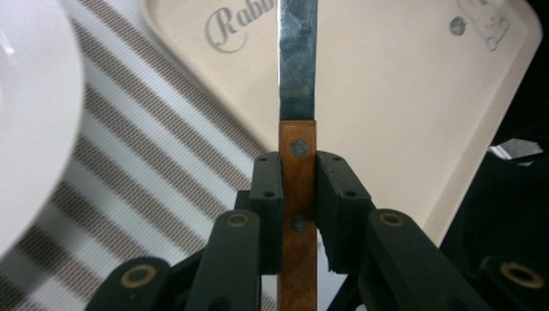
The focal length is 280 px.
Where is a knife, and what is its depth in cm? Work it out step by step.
Pixel: (294, 48)
Endpoints: (280, 155), (315, 155)
Size in the image = 315 - 280 = 35 px
Real size ≈ 1.2 cm
Depth = focal length * real size / size in the image = 280 * 1.2 / 35 = 9.6 cm
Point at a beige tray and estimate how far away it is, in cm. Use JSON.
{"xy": [424, 61], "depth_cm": 26.7}
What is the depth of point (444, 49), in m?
0.283
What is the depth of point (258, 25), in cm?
21.1
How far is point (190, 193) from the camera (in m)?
0.166
